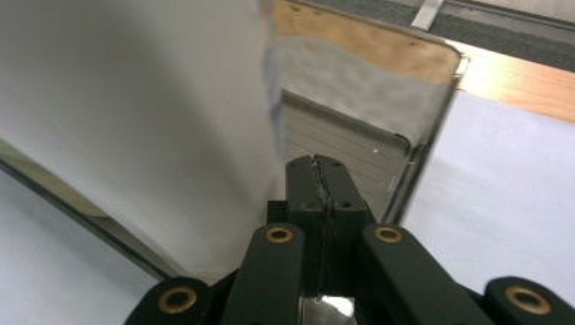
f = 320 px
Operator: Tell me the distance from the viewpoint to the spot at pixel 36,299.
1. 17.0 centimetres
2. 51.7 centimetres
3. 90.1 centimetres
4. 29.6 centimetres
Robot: 1
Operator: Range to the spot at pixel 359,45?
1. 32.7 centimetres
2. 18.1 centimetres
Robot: 2
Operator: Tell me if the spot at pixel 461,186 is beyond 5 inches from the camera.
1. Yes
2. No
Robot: 1
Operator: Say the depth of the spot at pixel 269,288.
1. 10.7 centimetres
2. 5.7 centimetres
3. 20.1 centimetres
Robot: 2
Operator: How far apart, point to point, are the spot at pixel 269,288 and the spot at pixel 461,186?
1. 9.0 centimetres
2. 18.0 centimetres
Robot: 2
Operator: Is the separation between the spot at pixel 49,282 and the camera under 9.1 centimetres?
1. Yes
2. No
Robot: 2
